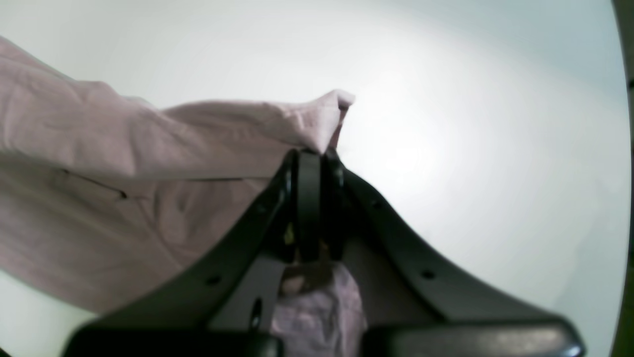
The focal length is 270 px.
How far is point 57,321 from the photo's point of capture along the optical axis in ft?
0.746

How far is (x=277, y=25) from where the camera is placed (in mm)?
326

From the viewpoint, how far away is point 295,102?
0.311m

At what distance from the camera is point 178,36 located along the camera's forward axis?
30.0 centimetres

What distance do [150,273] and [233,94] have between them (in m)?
0.192

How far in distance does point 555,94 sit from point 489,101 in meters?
0.118

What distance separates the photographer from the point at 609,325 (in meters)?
0.340

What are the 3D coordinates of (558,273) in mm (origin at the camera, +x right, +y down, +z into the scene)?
(303, 120, 339)

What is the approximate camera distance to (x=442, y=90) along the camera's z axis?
0.355 meters

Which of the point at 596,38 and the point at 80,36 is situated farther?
the point at 596,38

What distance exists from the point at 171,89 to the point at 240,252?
0.930 ft

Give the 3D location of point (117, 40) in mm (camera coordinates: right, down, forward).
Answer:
(-215, -147, 287)

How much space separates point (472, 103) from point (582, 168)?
182 millimetres

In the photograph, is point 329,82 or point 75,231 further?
point 329,82

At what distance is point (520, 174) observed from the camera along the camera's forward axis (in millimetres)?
352

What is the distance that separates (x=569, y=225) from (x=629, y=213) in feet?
0.390

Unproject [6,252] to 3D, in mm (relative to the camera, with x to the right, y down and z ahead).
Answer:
(-241, 57, 205)

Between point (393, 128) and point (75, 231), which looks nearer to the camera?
point (75, 231)

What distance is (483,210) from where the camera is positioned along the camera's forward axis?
13.07 inches

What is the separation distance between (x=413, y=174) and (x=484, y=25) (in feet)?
0.859

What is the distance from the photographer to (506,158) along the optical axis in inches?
13.89
